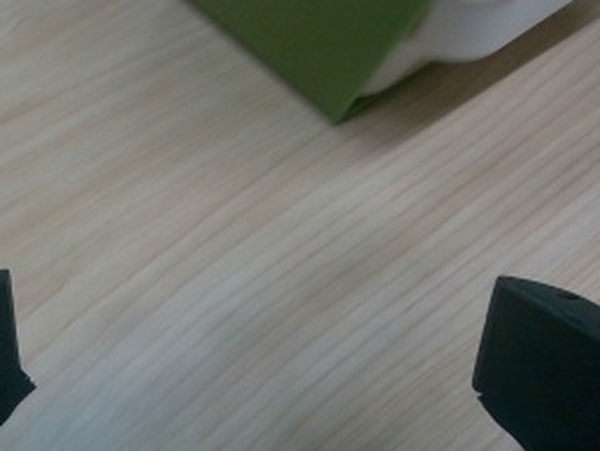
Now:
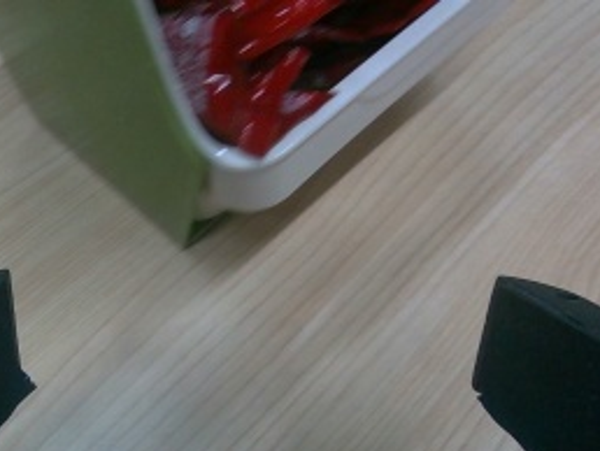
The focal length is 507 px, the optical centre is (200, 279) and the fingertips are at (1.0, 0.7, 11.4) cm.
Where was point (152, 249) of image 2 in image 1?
[301, 122]
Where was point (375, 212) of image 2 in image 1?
[545, 110]
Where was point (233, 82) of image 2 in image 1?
out of view
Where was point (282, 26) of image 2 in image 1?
out of view
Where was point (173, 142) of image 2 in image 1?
out of view
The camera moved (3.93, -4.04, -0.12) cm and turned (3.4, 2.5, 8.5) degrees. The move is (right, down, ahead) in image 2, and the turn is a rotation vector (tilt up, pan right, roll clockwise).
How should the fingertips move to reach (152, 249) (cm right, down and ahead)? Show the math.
In image 1: (301, 122)
Lens distortion: small
With the camera's turn undone = (301, 122) rotated by (-3.4, -2.5, -8.5) degrees = (255, 144)
Shift in y = 144 - 249 = -105 px
Pixels from centre = 144 - 279 = -135 px
Depth = (focal length * move down - pixels from centre * move ahead) / shift = (507 * (-4.04) - (-135) * (-0.12)) / (-105) = (-2048.28 - 16.2) / (-105) = -2064.48 / (-105) = 19.7 cm
Right of the camera = (x - centre x) * depth / focal length = (152 - 200) * 19.7 / 507 = -1.9 cm
Down from the camera = (y - centre y) * depth / focal length = (249 - 279) * 19.7 / 507 = -1.2 cm
Offset = (right, down, depth) - fingertips = (-1.9, -1.2, 19.7) - (1.0, 0.7, 11.4) = (-2.9, -1.9, 8.3) cm
Would closing now pinch that exact spot? no
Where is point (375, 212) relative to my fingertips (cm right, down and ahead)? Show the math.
In image 1: (545, 110)
Lens distortion: small
With the camera's turn undone = (545, 110) rotated by (-3.4, -2.5, -8.5) degrees = (482, 102)
Shift in y = 102 - 212 = -110 px
Pixels from centre = 102 - 279 = -177 px
Depth = (focal length * move down - pixels from centre * move ahead) / shift = (507 * (-4.04) - (-177) * (-0.12)) / (-110) = (-2048.28 - 21.24) / (-110) = -2069.52 / (-110) = 18.8 cm
Right of the camera = (x - centre x) * depth / focal length = (375 - 200) * 18.8 / 507 = 6.5 cm
Down from the camera = (y - centre y) * depth / focal length = (212 - 279) * 18.8 / 507 = -2.5 cm
Offset = (right, down, depth) - fingertips = (6.5, -2.5, 18.8) - (1.0, 0.7, 11.4) = (5.5, -3.2, 7.4) cm
Would closing now pinch that exact spot? no
